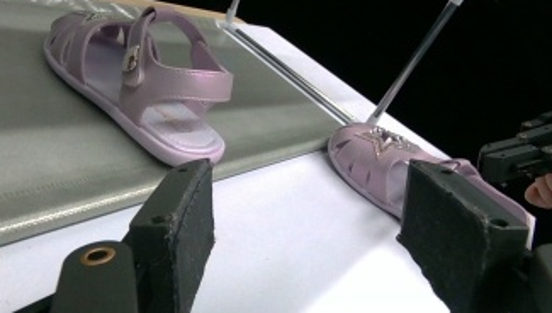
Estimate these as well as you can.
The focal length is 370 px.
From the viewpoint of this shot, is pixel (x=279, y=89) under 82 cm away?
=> Yes
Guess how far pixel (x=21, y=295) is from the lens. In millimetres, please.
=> 138
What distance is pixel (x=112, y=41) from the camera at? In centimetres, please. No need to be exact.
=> 28
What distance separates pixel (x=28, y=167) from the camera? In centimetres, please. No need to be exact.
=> 18
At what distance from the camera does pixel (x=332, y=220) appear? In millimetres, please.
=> 268
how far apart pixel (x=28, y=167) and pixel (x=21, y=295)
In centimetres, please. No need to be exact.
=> 7
